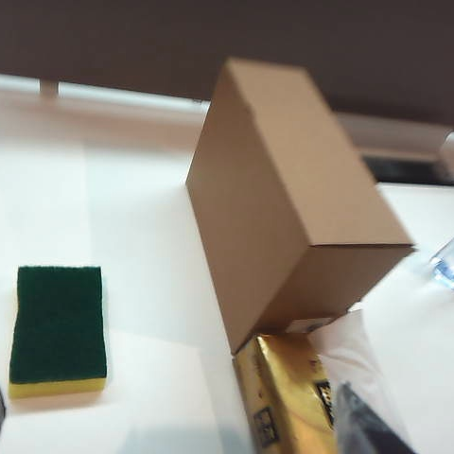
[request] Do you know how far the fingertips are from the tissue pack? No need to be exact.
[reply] about 264 mm
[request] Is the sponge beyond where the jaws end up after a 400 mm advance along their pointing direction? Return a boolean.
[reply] false
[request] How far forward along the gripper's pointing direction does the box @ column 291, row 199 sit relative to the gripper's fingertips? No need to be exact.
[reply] about 221 mm
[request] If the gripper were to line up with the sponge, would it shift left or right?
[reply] left
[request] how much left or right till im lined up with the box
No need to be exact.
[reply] right: 67 mm
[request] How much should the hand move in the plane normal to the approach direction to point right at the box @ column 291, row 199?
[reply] right: 67 mm, down: 54 mm
